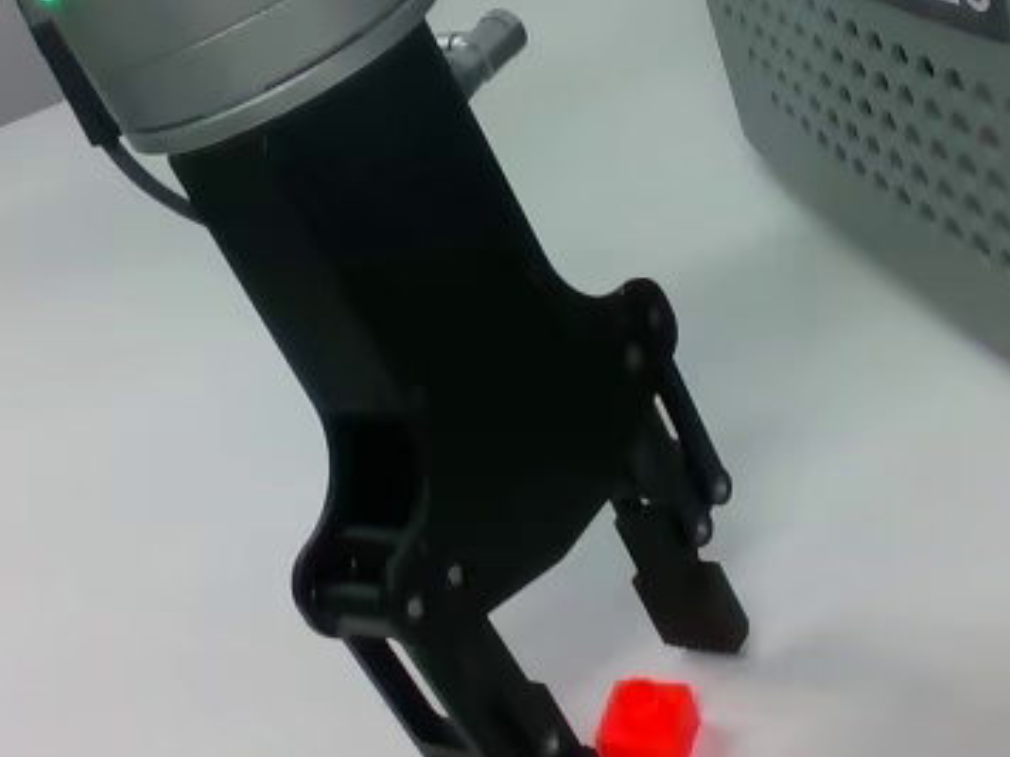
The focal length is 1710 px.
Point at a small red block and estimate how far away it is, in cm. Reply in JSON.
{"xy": [651, 721], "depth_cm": 33.1}
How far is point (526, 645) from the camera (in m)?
0.370
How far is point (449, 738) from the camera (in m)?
0.297
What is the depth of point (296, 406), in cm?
47.7
